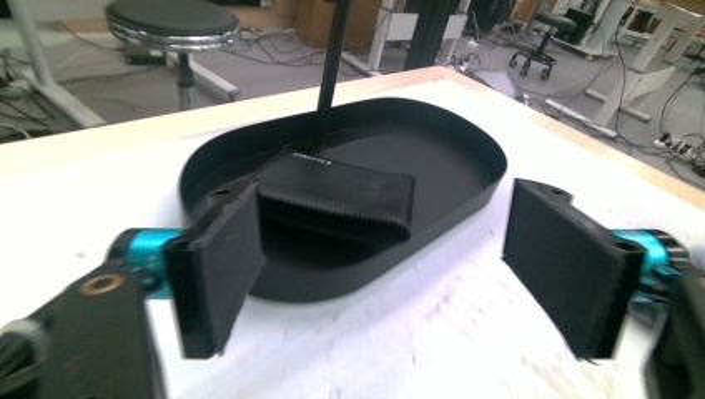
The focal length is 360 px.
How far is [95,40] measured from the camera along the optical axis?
6.077 ft

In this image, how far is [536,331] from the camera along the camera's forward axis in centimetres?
22.6

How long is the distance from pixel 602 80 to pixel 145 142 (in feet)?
12.81

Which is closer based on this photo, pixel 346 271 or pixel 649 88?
pixel 346 271

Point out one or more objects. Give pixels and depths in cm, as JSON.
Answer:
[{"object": "tray", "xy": [464, 167], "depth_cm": 36.3}, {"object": "wallet", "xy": [336, 195], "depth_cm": 23.5}]

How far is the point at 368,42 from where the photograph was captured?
2566mm

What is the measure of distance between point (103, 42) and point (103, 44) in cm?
1.9

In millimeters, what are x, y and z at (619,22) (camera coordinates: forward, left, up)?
(3704, -2759, 1835)

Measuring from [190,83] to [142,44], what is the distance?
0.19 meters

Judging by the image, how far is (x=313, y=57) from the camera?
2.30 meters

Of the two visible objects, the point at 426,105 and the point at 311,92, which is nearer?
the point at 426,105

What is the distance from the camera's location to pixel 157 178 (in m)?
0.27

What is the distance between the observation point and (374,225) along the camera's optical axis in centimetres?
21.5

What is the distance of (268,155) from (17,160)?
17.5cm

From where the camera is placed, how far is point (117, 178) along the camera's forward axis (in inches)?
10.12

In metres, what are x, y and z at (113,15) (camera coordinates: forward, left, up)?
(0.846, 0.565, 0.435)

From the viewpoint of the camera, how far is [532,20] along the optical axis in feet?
11.86
